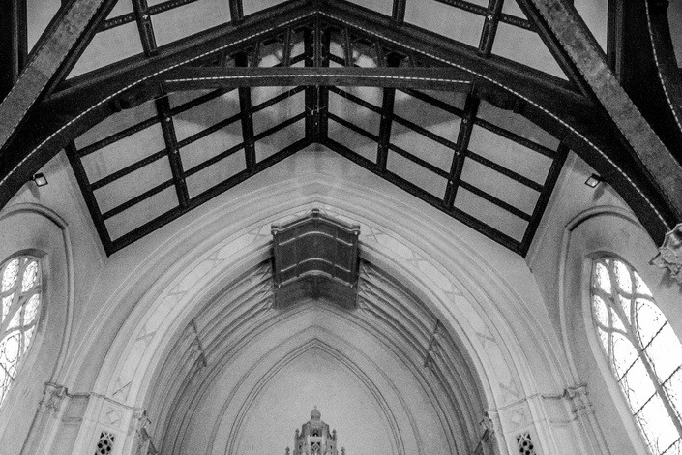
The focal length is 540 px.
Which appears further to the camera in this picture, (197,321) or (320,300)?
(320,300)

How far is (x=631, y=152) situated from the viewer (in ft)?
30.3

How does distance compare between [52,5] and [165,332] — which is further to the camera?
[165,332]

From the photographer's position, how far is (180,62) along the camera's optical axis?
11.3 m

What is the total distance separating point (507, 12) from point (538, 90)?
163 centimetres

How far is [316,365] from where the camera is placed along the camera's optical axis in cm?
1755

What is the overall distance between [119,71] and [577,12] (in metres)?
8.48

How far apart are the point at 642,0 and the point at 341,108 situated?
763cm

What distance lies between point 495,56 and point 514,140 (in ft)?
6.48

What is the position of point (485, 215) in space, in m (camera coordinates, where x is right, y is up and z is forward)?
(3.78, 0.28, 14.51)

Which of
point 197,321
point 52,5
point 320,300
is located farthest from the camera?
point 320,300

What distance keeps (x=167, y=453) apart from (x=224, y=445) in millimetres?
1627

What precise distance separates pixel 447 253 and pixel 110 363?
880 centimetres

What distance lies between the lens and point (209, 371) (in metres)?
16.1

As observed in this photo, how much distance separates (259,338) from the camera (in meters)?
17.2

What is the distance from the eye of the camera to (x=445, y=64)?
11626mm

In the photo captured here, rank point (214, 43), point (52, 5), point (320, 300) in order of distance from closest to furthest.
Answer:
point (52, 5), point (214, 43), point (320, 300)

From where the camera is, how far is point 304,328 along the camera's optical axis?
17782 mm

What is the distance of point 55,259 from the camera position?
1202cm

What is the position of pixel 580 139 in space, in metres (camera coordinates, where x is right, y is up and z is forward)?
(4.26, 1.53, 10.04)

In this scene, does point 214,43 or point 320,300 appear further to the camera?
point 320,300

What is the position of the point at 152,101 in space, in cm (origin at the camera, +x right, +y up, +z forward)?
(-432, 285, 1240)

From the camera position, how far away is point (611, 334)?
37.9 ft
